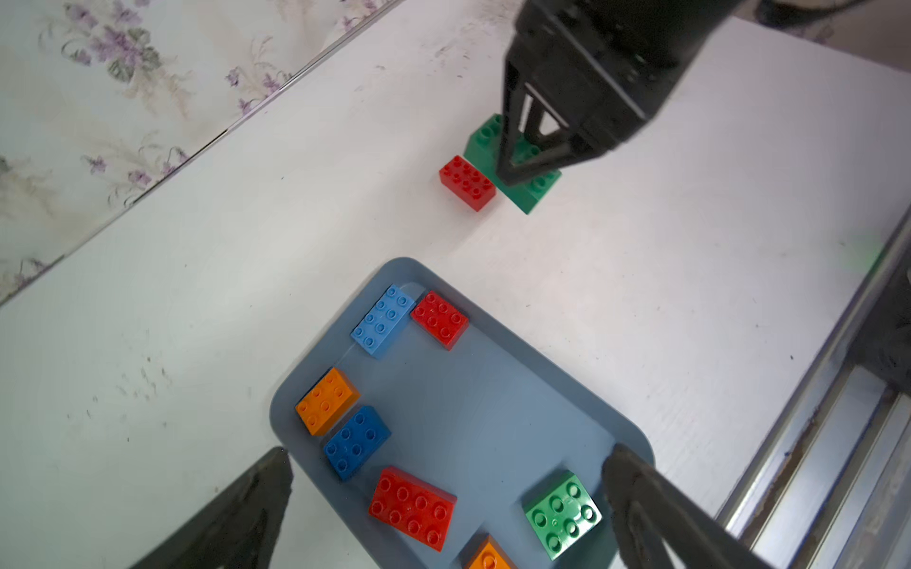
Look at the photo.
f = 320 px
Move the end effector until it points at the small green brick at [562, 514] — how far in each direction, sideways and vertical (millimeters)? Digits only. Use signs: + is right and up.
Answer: [+84, -165]
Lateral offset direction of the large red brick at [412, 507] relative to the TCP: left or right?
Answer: left
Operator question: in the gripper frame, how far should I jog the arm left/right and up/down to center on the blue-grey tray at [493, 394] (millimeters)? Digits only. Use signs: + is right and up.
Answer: [+40, -134]
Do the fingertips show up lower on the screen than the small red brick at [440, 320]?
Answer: yes
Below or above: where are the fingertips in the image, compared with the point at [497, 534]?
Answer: above
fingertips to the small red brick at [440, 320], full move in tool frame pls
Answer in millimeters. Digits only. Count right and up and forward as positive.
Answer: [-10, -85, +198]
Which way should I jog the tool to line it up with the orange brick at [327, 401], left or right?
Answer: left
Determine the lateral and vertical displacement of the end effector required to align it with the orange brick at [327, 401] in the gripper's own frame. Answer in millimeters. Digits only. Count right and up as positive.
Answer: [-112, -136]
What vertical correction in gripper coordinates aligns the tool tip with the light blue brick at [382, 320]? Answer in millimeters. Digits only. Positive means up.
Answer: -88
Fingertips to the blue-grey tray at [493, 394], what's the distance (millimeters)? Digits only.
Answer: 211
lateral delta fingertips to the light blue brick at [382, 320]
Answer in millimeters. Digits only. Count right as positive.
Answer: -67
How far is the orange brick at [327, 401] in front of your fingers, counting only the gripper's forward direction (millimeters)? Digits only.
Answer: 151
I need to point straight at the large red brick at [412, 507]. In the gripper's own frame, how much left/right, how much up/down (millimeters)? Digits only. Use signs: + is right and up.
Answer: [-30, -177]
